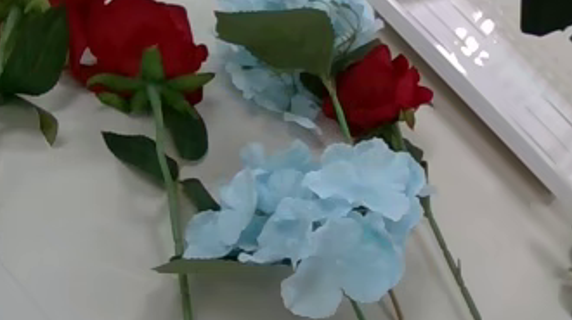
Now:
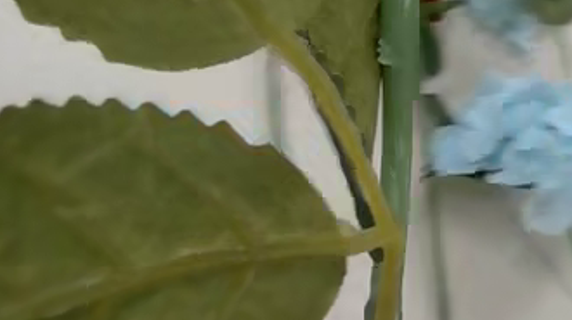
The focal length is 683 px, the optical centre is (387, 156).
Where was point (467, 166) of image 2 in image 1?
[220, 250]
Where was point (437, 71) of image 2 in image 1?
[202, 155]
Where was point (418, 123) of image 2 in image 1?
[175, 211]
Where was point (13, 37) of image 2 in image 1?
out of view
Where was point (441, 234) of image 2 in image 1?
out of view
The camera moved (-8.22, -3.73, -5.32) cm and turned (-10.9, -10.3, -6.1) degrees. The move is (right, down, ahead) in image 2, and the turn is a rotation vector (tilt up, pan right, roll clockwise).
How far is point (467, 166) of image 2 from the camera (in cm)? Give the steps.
Match in image 1: (220, 250)
Lens distortion: small
With the camera's turn undone = (220, 250) rotated by (10.9, 10.3, 6.1) degrees = (345, 107)
Disparity in x = 345 - 467 = -122 px
Pixels from centre = 345 - 387 = -42 px
Depth = (focal length * move right - pixels from centre * move ahead) / disparity = (683 * (-8.22) - (-42) * (-5.32)) / (-122) = (-5614.26 - 223.44) / (-122) = -5837.7 / (-122) = 47.9 cm
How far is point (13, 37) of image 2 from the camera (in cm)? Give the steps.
Match in image 1: out of view, so can't triangulate
Depth ~ 40.2 cm
